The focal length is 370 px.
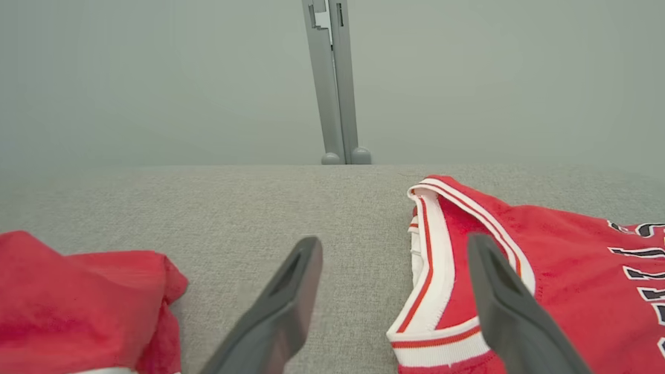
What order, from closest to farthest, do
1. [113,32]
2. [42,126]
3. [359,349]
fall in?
[359,349] < [113,32] < [42,126]

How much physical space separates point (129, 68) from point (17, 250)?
655 mm

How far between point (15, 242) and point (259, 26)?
1.844 feet

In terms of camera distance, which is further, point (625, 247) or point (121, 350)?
point (625, 247)

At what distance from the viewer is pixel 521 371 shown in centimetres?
6.4

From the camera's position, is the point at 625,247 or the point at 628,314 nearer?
the point at 628,314

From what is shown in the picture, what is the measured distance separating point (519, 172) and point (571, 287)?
208 millimetres

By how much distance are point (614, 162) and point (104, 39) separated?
3.211ft

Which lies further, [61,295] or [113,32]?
[113,32]

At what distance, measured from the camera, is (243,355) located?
2.67 inches

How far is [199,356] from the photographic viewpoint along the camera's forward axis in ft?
0.712

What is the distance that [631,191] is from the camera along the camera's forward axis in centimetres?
32.4

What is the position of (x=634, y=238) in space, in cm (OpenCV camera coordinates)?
(20.7, 3.4, 22.4)

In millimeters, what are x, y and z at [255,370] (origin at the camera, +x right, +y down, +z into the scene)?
(-14, 33, 66)

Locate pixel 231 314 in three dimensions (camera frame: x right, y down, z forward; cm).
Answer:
(-6.4, 8.2, 24.1)

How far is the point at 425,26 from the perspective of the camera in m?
0.615

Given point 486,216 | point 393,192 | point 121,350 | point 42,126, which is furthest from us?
point 42,126

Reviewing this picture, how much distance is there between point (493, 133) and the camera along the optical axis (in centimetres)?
67.8

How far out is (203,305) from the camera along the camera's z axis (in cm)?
25.1

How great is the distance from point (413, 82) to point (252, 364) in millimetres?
657

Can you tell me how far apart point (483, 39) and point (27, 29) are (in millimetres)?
817

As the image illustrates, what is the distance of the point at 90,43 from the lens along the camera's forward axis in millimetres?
729

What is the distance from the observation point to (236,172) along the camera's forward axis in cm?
44.8
